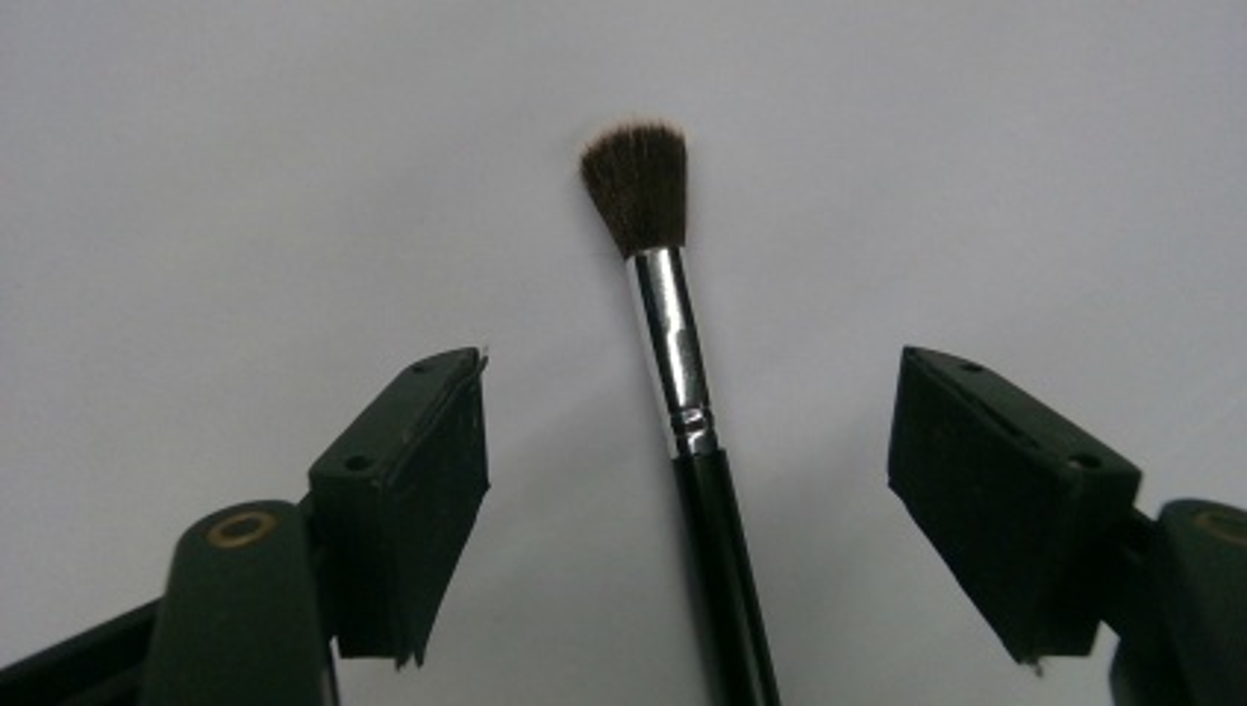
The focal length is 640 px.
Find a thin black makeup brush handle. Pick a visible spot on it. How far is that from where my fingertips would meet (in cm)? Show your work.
Where the fingertips would meet: pixel (679, 395), depth ≈ 11.4 cm
Thin black makeup brush handle: pixel (713, 516), depth ≈ 13.4 cm
Ahead = object depth - fingertip depth = 13.4 - 11.4 = 2.0 cm
Right of the fingertips ≈ 0.9 cm
Down from the fingertips ≈ 2.7 cm
Distance = √(ahead² + right² + down²) = √(2.0² + 0.9² + 2.7²) = 3.5 cm
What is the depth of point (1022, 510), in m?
0.07
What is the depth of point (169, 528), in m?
0.14
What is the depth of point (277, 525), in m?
0.07
